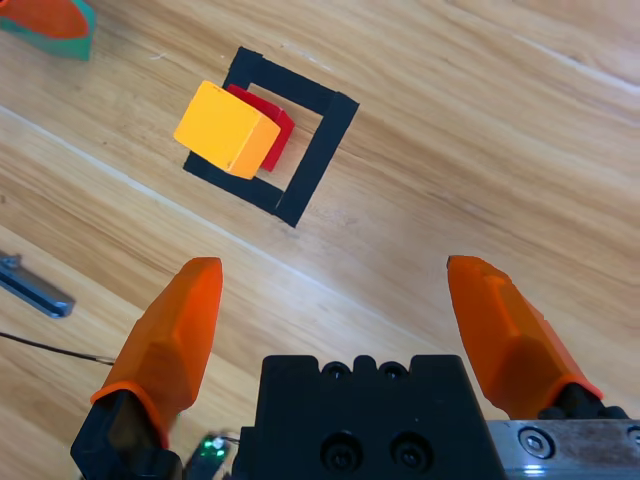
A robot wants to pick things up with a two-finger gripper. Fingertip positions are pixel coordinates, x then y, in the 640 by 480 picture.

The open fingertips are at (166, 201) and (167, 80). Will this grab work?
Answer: No

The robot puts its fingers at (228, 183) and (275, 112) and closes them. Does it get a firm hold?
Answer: Yes

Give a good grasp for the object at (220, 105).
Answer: [[207, 175], [259, 96]]

